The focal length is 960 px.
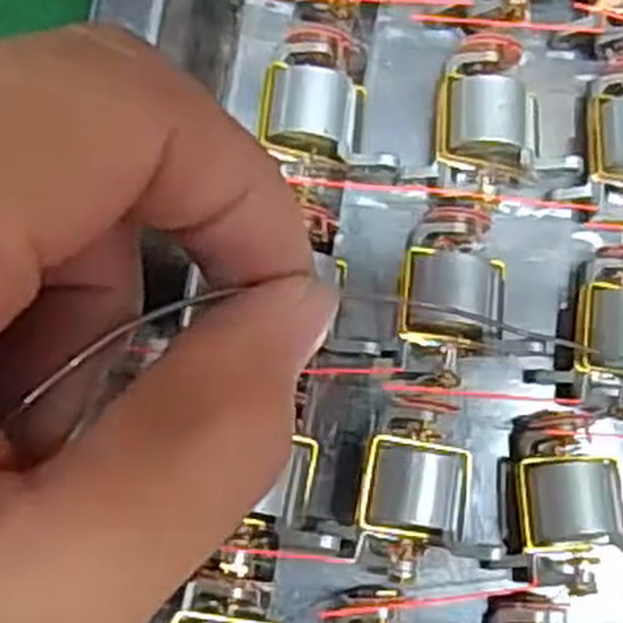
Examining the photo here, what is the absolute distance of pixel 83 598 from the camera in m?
0.096

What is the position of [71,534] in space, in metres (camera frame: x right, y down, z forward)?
(-0.022, 0.021, 0.095)

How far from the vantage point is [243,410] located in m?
0.113

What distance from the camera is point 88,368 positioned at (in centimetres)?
11.5

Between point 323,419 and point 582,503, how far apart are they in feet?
0.166

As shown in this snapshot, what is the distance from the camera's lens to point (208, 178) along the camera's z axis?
0.110 meters

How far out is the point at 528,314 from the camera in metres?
0.180

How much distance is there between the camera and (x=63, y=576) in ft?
0.308

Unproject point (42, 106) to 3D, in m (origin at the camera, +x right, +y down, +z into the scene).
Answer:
(-0.024, -0.018, 0.092)

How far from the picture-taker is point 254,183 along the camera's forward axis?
11.6 centimetres

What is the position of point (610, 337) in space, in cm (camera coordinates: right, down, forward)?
(5.5, 0.5, 17.0)

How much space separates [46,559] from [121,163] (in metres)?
0.038

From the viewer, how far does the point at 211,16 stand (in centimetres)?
19.1

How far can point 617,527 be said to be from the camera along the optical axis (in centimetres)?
16.2
